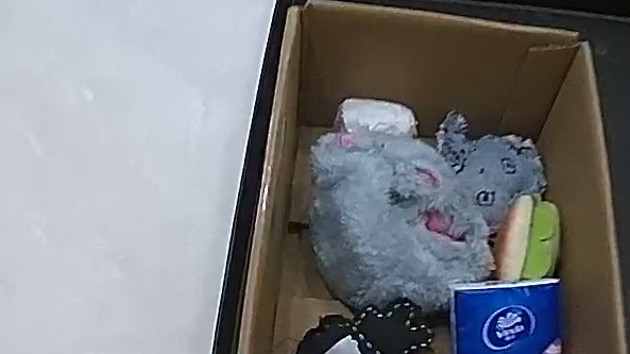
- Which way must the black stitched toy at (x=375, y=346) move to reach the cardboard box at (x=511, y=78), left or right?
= right
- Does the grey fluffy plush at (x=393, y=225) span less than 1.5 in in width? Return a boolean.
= False
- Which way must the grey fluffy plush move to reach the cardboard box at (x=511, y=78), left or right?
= right
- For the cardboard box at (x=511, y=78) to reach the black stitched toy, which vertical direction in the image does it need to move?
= down
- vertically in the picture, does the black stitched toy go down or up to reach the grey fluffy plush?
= up
